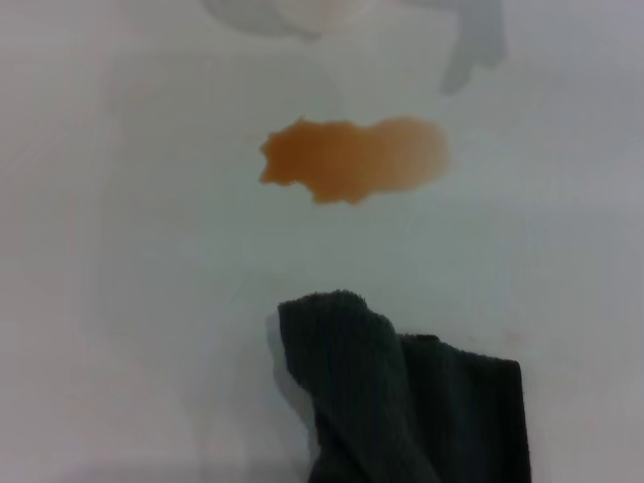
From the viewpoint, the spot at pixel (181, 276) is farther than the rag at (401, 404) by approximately forty-two millimetres.
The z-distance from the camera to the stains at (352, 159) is two hundred sixty-four millimetres.
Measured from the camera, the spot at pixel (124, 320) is two hundred thirty millimetres away.
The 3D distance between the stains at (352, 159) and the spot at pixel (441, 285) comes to sixty-seven millimetres.
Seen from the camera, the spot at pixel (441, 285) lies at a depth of two hundred forty-one millimetres.
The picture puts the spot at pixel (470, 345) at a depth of two hundred thirty-one millimetres.
